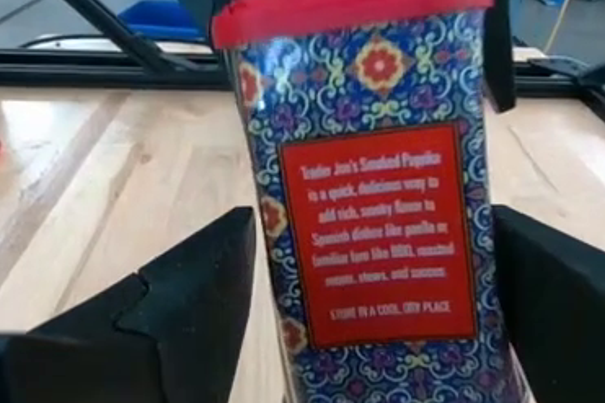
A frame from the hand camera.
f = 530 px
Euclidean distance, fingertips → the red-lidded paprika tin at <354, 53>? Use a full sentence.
Measured at the fingertips, my distance to the red-lidded paprika tin at <354, 53> is 42 millimeters.
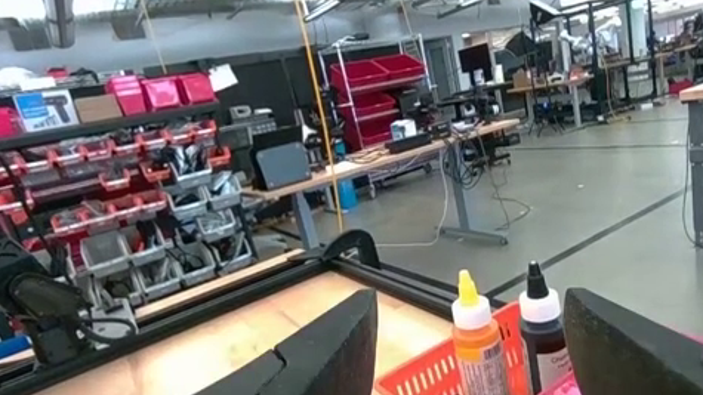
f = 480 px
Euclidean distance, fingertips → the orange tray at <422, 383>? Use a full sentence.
Measured at the fingertips, my distance to the orange tray at <422, 383> is 276 millimeters.
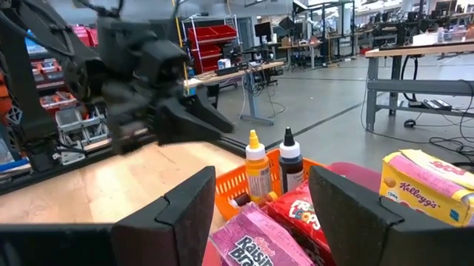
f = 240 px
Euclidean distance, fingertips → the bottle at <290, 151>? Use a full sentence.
Measured at the fingertips, my distance to the bottle at <290, 151> is 224 millimeters.
